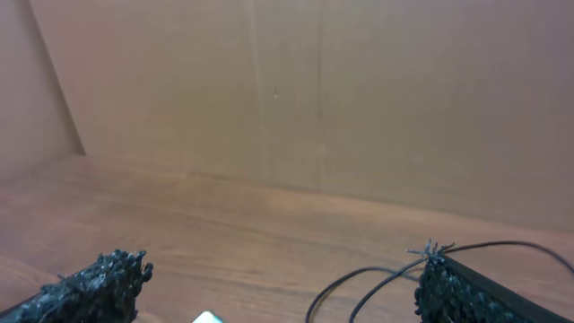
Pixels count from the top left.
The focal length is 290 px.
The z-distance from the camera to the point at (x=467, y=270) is 78 millimeters.
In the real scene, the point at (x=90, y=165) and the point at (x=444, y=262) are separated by 1058 millimeters, point to point.
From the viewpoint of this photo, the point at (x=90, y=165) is 912 millimeters away.
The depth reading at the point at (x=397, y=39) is 495 millimeters.
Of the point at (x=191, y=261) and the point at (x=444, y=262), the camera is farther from the point at (x=191, y=261).
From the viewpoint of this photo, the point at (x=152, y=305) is 437 millimeters away.
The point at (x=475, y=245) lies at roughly 501 millimeters from the camera.
